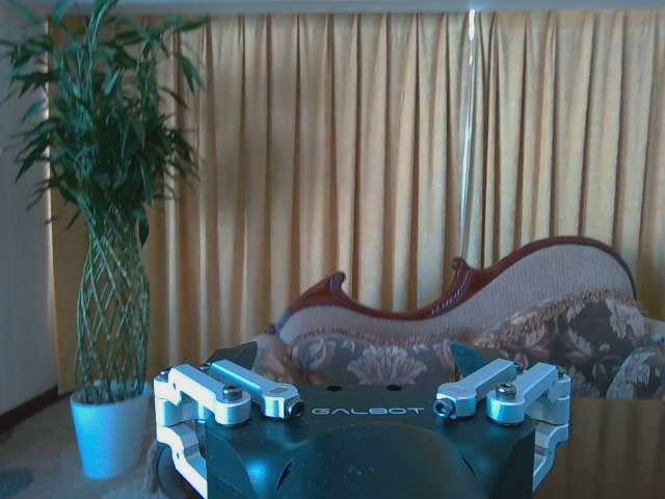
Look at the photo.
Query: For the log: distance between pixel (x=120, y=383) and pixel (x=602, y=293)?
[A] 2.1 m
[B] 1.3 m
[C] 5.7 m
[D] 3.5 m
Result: [A]
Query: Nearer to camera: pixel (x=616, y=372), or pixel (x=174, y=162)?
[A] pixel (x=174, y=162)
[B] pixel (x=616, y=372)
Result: [B]
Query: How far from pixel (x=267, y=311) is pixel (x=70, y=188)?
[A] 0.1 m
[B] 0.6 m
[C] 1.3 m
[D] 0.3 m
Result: [C]
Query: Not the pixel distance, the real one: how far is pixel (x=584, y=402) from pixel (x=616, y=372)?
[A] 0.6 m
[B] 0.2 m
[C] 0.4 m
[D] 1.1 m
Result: [D]
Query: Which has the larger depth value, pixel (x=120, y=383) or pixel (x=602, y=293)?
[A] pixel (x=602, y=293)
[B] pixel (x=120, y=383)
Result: [B]
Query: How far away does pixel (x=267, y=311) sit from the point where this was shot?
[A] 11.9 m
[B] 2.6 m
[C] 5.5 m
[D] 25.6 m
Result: [B]
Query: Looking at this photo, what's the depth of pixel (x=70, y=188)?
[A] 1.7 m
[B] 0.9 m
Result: [A]
